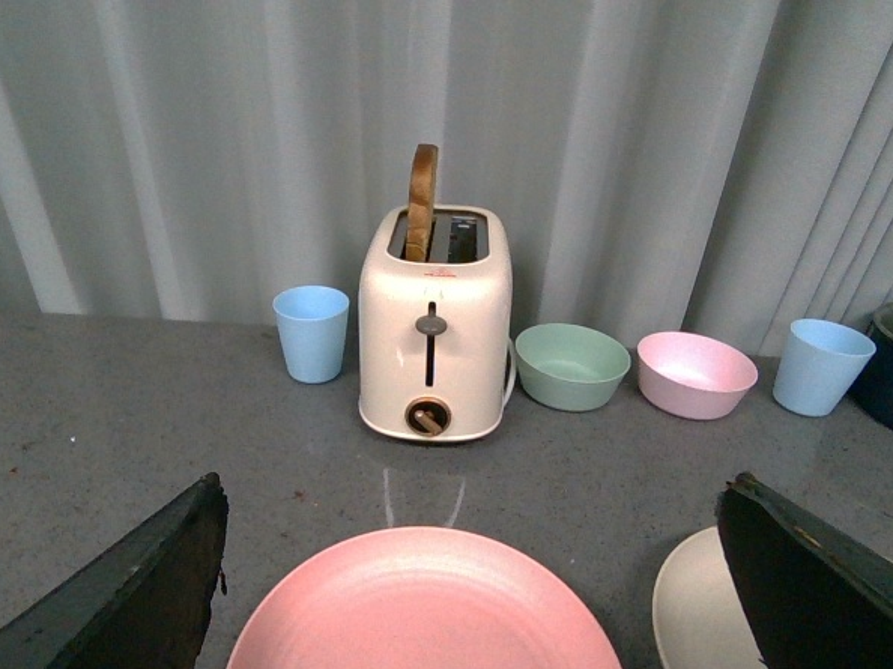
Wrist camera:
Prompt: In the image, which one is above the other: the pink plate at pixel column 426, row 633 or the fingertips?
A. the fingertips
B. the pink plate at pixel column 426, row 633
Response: A.

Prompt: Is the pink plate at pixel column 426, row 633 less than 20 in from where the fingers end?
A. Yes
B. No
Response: A.

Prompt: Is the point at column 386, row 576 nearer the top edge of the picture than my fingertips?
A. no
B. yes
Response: A.

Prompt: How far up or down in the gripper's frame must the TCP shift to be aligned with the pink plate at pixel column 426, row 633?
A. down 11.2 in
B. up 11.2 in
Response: A.

